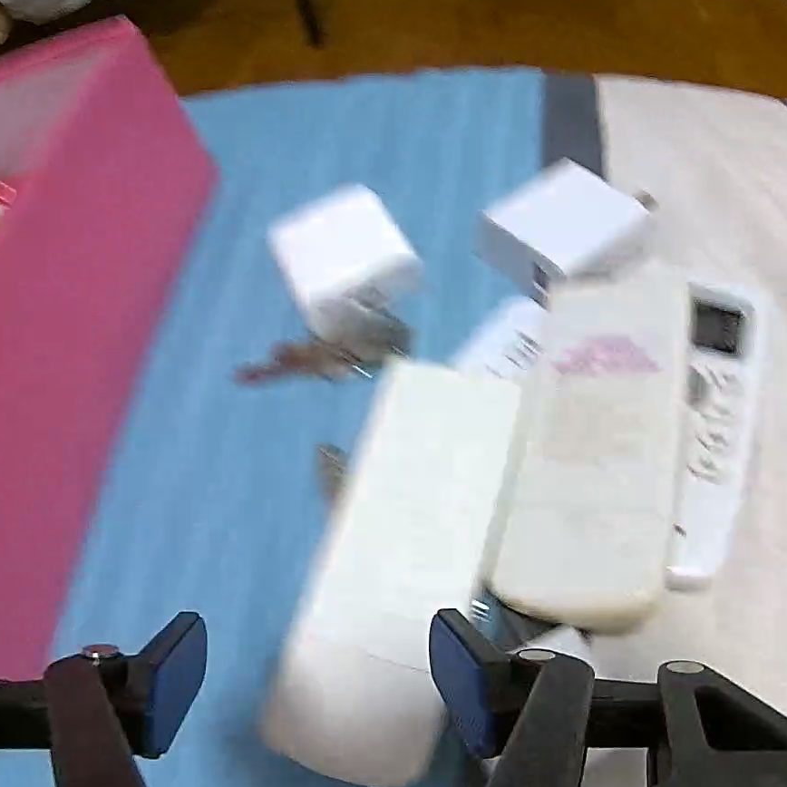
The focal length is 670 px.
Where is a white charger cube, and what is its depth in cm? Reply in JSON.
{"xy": [341, 249], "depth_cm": 25.8}
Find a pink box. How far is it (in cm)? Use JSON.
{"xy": [8, 401], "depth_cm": 22.2}
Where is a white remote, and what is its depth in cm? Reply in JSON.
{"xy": [587, 511], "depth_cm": 17.3}
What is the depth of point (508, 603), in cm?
17.9
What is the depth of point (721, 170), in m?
0.25
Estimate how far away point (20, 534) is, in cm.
23.5
